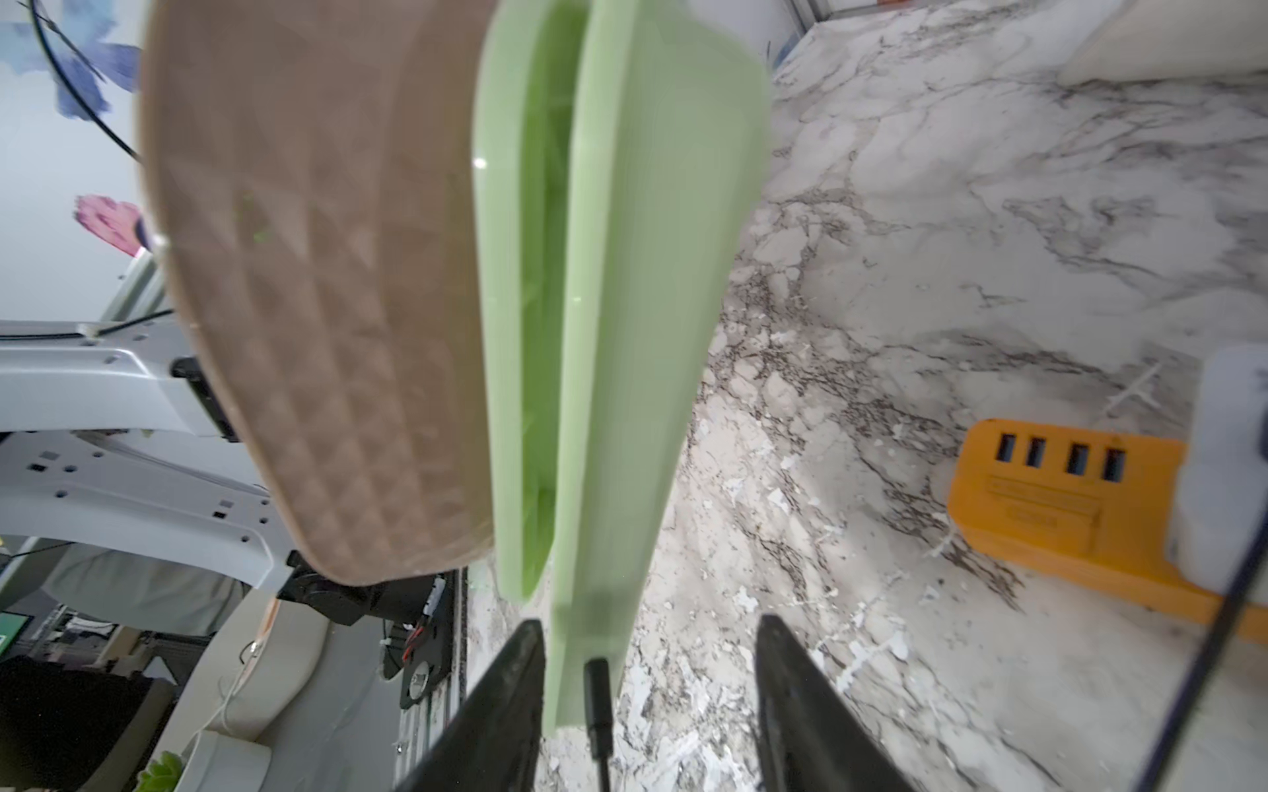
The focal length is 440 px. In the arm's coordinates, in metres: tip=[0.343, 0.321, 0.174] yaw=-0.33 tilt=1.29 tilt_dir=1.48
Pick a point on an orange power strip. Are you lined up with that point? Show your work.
Orange power strip: at (1058, 504)
Where the gripper would land if it went straight down: (886, 739)
Gap right in the picture ≈ 0.093 m
Gap up in the picture ≈ 0.058 m
Picture right, in the arm's axes = (cos(yaw), sin(yaw)) = (cos(-0.33), sin(-0.33)) = (0.946, -0.324)
Picture up, in the arm's axes = (-sin(yaw), cos(yaw)) = (0.324, 0.946)
Move = gap right · picture right + gap up · picture up = 0.093 · (0.946, -0.324) + 0.058 · (0.324, 0.946) = (0.107, 0.025) m
Goal = tip + move = (0.343, 0.321) + (0.107, 0.025) = (0.450, 0.346) m
Distance to move = √(0.107² + 0.025²) = 0.110 m
Lined up (within 0.02 m)? 0.110 ≥ 0.02, so no
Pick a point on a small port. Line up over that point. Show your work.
Small port: at (1076, 466)
Where the gripper would land if it went straight down: (886, 739)
Gap right in the picture ≈ 0.106 m
Gap up in the picture ≈ 0.071 m
Picture right, in the arm's axes = (cos(yaw), sin(yaw)) = (cos(-0.33), sin(-0.33)) = (0.946, -0.324)
Picture up, in the arm's axes = (-sin(yaw), cos(yaw)) = (0.324, 0.946)
Move = gap right · picture right + gap up · picture up = 0.106 · (0.946, -0.324) + 0.071 · (0.324, 0.946) = (0.123, 0.033) m
Goal = tip + move = (0.343, 0.321) + (0.123, 0.033) = (0.466, 0.354) m
Distance to move = √(0.123² + 0.033²) = 0.127 m
Lined up already (within 0.02 m)? 0.127 ≥ 0.02, so no
